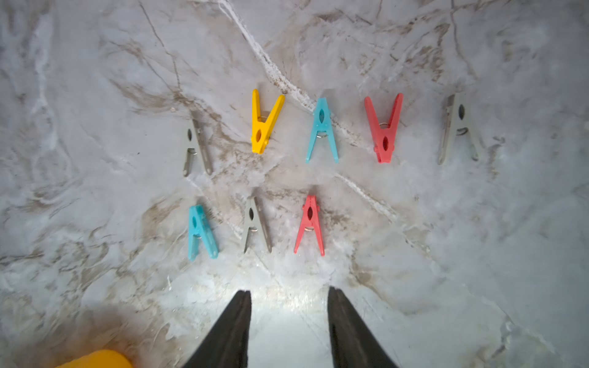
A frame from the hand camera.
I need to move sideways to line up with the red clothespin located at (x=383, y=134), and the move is 3.1 in to the right.
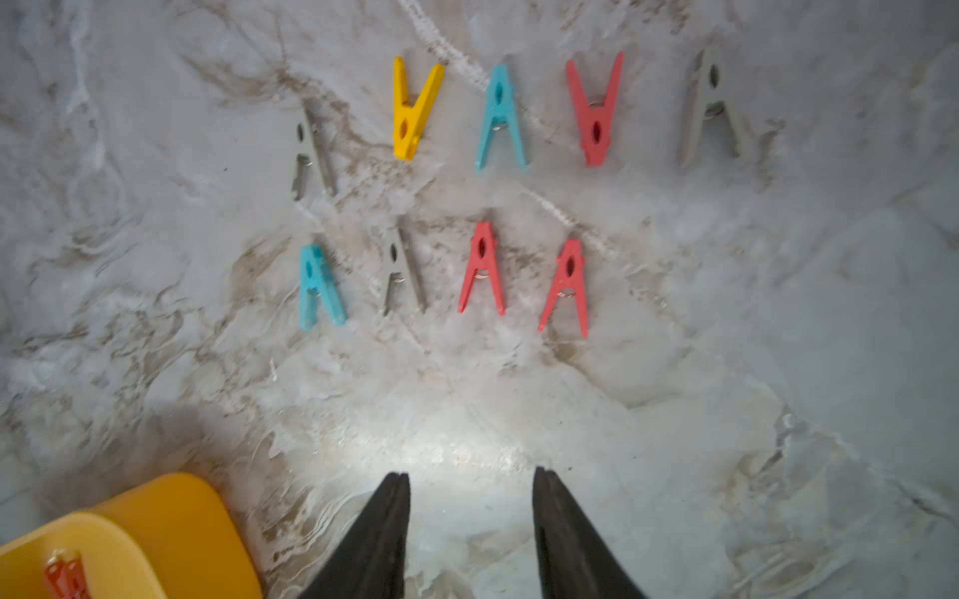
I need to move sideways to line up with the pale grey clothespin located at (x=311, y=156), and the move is 4.3 in to the left.
